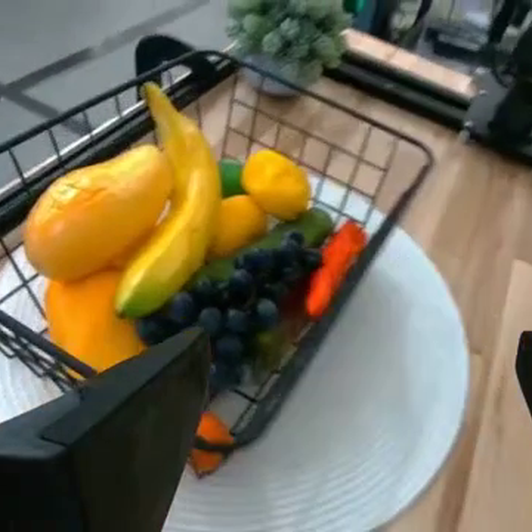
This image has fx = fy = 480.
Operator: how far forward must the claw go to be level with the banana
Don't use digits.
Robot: Twenty-four centimetres
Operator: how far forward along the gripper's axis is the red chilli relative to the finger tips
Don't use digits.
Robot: Twenty-five centimetres
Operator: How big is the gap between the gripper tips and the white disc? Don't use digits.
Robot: Twenty-six centimetres
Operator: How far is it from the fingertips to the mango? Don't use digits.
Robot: Twenty-four centimetres
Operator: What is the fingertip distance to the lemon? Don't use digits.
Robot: Thirty centimetres
